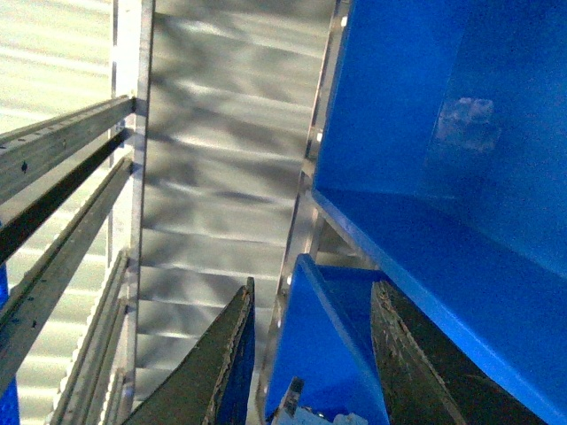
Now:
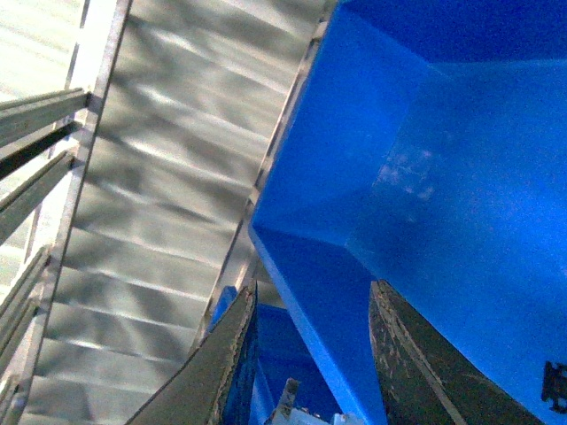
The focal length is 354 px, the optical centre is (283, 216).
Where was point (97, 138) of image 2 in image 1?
[149, 140]
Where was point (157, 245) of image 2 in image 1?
[221, 233]
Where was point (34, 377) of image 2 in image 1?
[136, 369]
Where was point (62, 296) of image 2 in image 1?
[145, 293]
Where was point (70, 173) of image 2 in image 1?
[131, 177]
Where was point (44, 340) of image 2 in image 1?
[138, 335]
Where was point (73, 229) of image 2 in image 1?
[144, 230]
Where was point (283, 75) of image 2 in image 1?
[314, 39]
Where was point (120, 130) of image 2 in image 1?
[167, 128]
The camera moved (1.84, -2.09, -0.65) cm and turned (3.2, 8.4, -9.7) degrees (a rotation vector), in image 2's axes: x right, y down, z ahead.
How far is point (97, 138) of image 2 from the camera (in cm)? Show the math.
Match in image 1: (149, 140)
Lens distortion: small
With the camera's turn undone = (149, 140) rotated by (-3.2, -8.4, 9.7) degrees = (102, 129)
Parallax in y = 129 - 138 = -9 px, too small to triangulate
Depth: about 87.3 cm
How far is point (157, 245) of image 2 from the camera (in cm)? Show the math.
Match in image 1: (221, 233)
Lens distortion: small
With the camera's turn undone = (221, 233) rotated by (-3.2, -8.4, 9.7) degrees = (162, 238)
Parallax in y = 238 - 245 = -7 px, too small to triangulate
Depth: about 100.8 cm
